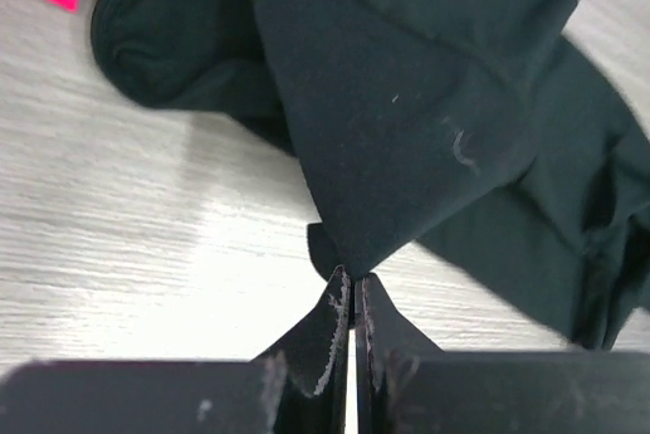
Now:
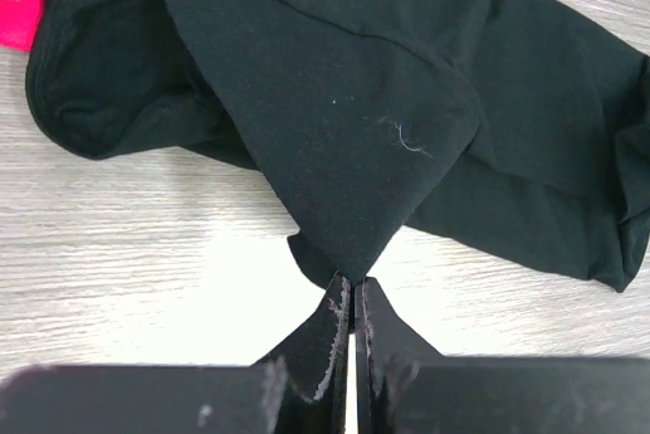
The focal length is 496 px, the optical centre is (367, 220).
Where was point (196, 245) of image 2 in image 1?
[189, 251]
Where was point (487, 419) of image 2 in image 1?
on the gripper
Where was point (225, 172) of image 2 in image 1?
[236, 179]
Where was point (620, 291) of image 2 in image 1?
hidden
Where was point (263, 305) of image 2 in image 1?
[244, 327]
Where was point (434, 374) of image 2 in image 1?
on the gripper
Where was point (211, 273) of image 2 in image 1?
[198, 284]
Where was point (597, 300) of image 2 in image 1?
hidden
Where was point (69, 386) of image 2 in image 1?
on the gripper
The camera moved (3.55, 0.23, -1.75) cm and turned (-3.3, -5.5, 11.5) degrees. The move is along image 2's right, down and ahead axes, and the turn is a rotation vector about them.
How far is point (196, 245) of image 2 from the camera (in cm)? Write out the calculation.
In image 1: (189, 251)
Lens distortion: small
With the camera's turn undone = (189, 251) rotated by (3.3, 5.5, -11.5) degrees = (248, 251)
Disparity in x = 248 - 196 = 52 px
Pixels from centre = 248 - 367 = -119 px
Depth = (focal length * move right - pixels from centre * move ahead) / disparity = (496 * 3.55 - (-119) * (-1.75)) / 52 = (1760.8 - 208.25) / 52 = 1552.55 / 52 = 29.9 cm
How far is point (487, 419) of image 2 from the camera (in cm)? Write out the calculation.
In image 1: it moves with the camera, so can't triangulate
Depth ~ 3.2 cm
